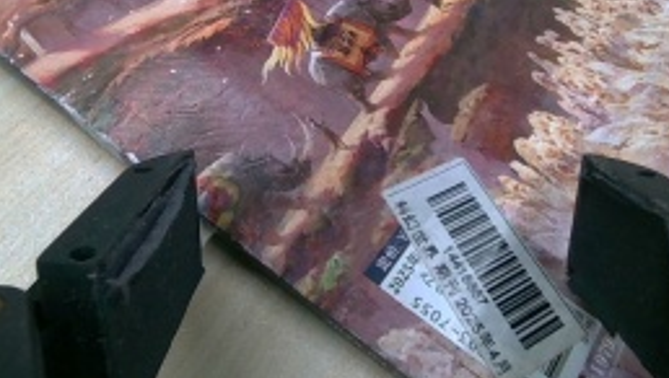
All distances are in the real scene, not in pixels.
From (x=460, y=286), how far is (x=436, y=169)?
28 mm

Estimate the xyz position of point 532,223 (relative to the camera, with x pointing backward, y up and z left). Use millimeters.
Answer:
(-128, -8, -45)

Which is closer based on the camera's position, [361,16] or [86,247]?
[86,247]

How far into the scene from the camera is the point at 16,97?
0.416ft

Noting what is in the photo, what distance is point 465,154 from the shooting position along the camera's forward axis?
134 mm

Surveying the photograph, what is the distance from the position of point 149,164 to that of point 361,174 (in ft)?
0.170

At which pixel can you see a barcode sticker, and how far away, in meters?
(483, 270), 0.122 meters

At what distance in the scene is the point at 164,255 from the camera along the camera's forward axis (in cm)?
7.9

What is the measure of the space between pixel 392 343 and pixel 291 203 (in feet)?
0.118

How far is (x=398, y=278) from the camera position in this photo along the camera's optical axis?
4.68 inches

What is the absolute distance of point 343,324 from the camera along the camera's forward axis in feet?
0.373

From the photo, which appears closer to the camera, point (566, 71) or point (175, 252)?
point (175, 252)

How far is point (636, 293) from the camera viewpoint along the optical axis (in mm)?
82

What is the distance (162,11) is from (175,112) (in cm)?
2.8

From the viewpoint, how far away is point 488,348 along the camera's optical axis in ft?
0.380

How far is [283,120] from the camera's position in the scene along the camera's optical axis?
13.1 centimetres

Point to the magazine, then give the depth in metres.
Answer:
(413, 22), 0.148 metres

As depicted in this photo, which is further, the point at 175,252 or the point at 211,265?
the point at 211,265

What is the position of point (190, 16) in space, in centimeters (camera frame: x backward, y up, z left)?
(-13.7, 4.3, 3.6)
